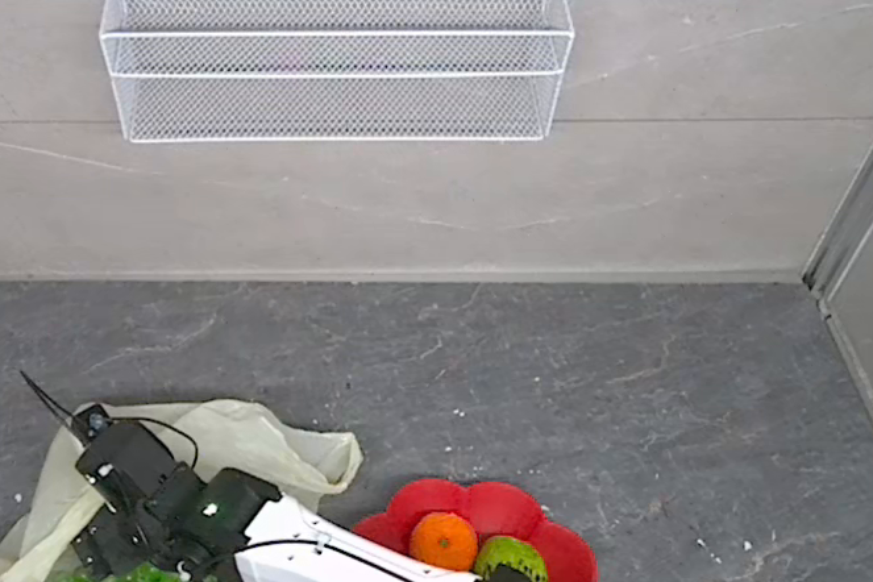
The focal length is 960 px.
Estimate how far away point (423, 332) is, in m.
1.18
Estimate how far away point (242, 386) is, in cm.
112.6
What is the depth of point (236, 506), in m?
0.73
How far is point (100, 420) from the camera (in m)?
0.85
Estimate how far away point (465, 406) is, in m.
1.11
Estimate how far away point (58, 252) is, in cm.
124.1
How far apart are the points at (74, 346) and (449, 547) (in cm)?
52.3
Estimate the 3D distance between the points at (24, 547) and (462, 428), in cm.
49.9
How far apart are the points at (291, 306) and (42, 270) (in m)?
0.34
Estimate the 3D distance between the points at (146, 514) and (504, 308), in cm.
61.2
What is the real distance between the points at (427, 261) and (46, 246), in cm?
49.0
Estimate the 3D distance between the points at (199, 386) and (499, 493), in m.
0.37
